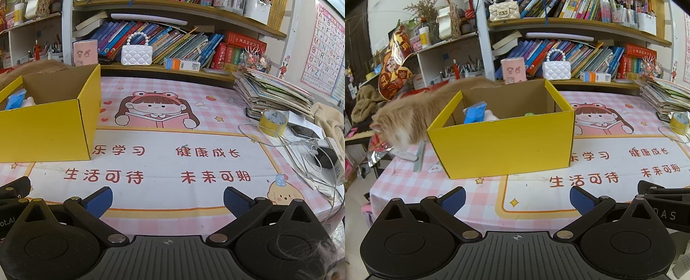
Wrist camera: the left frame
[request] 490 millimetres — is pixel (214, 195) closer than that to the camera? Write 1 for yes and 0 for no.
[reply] 1
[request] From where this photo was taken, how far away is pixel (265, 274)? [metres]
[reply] 0.034 metres
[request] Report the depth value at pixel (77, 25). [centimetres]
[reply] 53.4 centimetres
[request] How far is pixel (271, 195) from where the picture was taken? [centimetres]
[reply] 27.4 centimetres
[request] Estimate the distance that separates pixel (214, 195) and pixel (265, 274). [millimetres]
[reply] 239 millimetres
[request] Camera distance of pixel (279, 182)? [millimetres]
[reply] 303 millimetres
